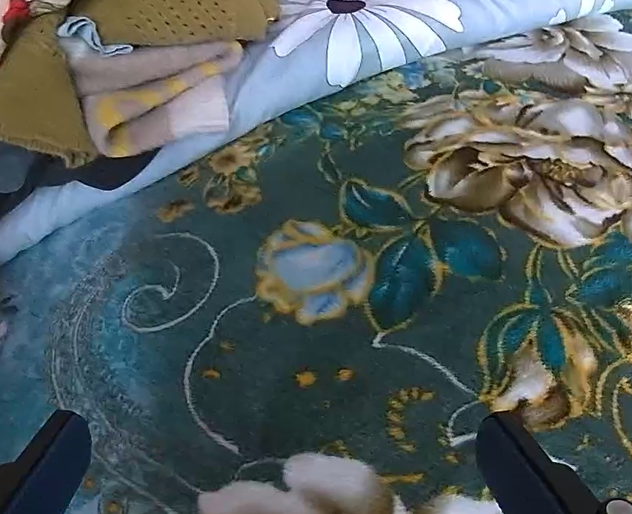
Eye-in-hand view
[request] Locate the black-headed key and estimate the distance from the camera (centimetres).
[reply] There isn't a black-headed key in this view.
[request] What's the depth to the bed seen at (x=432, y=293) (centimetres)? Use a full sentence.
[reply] The image puts the bed seen at (x=432, y=293) at a depth of 23.9 centimeters.
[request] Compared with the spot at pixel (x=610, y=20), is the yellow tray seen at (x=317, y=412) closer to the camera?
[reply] I can't answer that: there isn't a yellow tray in the photo.
